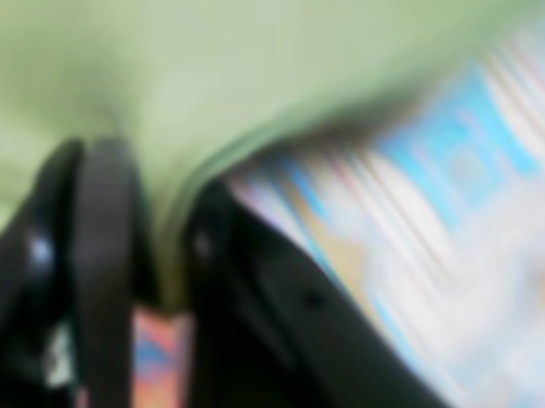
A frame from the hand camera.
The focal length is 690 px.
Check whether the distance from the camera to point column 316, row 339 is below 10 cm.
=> Yes.
